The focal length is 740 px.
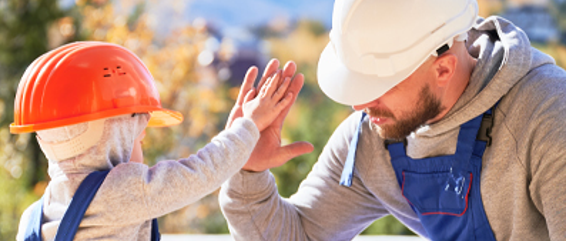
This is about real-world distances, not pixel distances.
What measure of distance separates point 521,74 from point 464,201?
0.32 m

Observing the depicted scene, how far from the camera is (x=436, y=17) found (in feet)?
5.44

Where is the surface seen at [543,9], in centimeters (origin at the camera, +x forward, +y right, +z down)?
(1604, 575, -245)

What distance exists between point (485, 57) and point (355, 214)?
1.92 feet

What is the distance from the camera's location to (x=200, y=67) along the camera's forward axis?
622 cm

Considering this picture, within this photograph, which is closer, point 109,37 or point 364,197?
point 364,197

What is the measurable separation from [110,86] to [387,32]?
0.61 meters

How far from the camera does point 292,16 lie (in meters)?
16.6

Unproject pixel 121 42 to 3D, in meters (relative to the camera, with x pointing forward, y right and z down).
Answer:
(5.84, -1.27, -0.62)

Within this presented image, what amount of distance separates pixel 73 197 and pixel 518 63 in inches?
40.5

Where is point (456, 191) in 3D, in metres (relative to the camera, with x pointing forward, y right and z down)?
(1.73, 0.41, 0.17)

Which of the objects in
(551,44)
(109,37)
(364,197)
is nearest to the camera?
(364,197)

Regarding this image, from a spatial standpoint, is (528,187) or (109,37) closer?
(528,187)

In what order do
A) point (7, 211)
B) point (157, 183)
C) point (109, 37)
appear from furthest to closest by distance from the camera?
point (7, 211) > point (109, 37) > point (157, 183)

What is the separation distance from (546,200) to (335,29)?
24.0 inches

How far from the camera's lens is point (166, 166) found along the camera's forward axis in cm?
150

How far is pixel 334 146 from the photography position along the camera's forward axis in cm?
210

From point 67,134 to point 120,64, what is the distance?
0.59 ft

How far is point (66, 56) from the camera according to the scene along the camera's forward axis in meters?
1.51

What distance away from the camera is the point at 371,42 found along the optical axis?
1661 millimetres

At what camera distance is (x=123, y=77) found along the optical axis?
1.52m

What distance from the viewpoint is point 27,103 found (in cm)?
150
